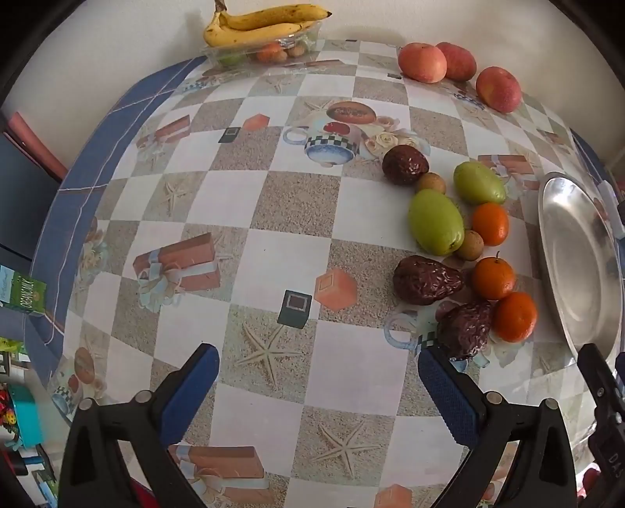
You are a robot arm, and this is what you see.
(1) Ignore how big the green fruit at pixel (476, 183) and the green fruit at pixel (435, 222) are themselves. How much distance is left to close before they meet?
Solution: Approximately 35 millimetres
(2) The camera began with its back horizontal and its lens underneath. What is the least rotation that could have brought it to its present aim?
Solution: Approximately 20°
